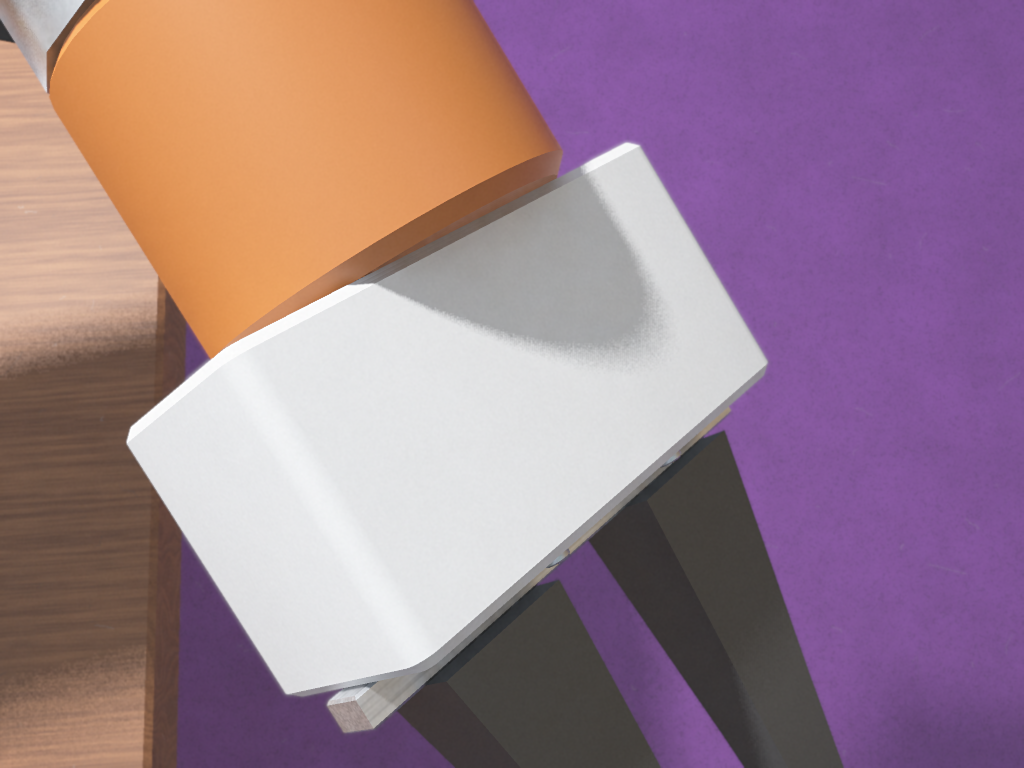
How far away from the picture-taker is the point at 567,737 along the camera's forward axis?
0.18 m

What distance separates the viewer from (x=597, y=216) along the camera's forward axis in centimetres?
20.2

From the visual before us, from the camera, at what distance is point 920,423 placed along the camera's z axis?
1015mm

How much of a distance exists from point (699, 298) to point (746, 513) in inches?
1.76

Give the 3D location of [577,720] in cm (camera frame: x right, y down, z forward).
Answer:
(1.1, 5.5, 18.3)

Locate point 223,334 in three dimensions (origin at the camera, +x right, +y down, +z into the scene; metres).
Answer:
(-0.046, -0.008, 0.178)

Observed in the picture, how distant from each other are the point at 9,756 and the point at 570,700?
206 millimetres

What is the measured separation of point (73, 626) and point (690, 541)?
20.3cm

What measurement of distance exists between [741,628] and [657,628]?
1.6cm

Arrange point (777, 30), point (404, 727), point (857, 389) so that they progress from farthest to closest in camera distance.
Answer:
point (777, 30), point (857, 389), point (404, 727)

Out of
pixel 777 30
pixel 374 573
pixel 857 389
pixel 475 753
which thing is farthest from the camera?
pixel 777 30

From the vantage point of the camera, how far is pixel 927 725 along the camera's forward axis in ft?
3.05

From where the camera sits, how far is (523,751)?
0.17m

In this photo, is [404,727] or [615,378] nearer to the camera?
[615,378]

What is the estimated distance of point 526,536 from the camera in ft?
0.56

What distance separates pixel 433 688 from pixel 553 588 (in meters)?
0.03

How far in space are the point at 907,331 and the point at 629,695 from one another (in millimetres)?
426

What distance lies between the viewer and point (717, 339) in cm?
21.2

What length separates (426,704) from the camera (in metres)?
0.18

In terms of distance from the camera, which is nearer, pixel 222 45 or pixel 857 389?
pixel 222 45

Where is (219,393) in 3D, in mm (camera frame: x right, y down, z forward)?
(-41, 1, 156)

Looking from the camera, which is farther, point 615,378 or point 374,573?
point 615,378

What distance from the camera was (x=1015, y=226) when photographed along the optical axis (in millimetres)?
1081
